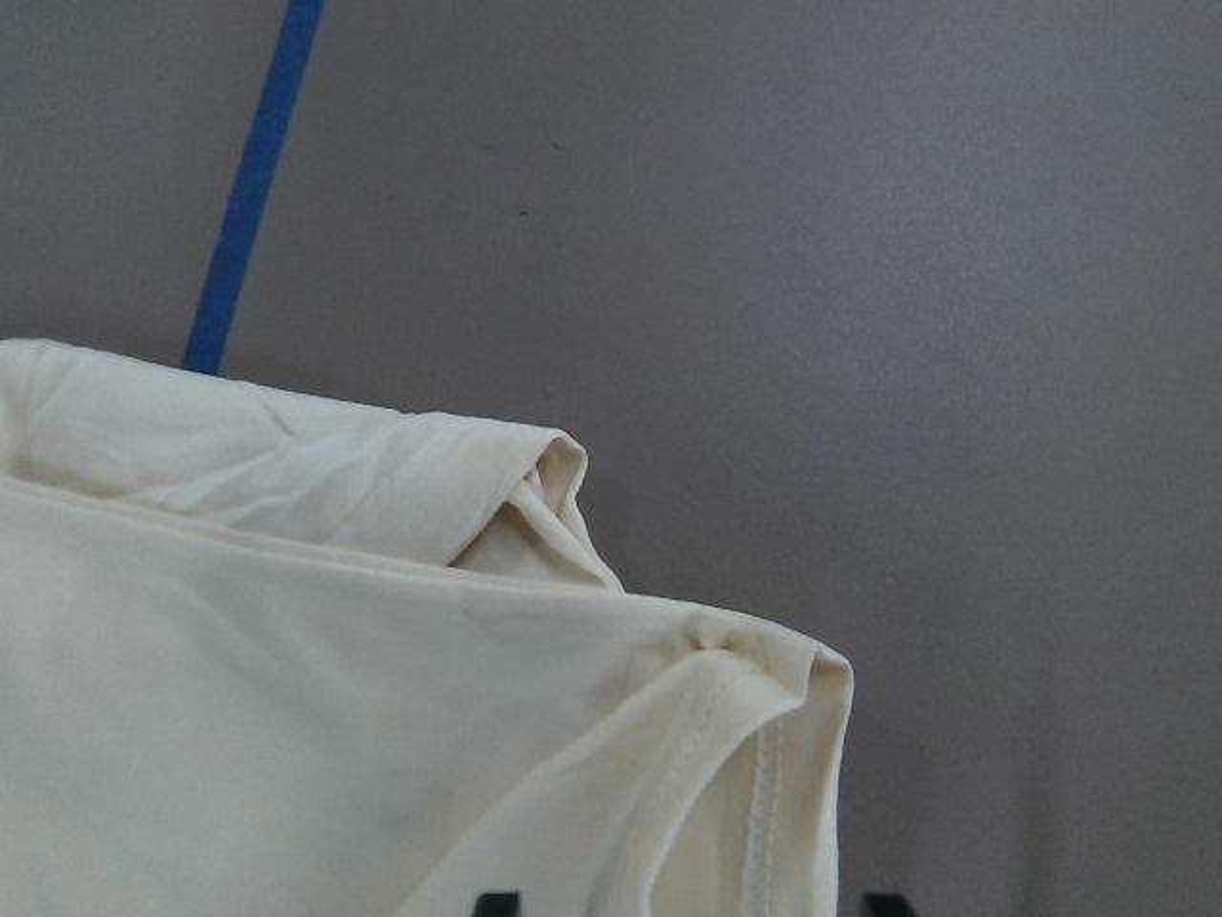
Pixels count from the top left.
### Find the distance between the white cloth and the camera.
approximately 19.7 centimetres

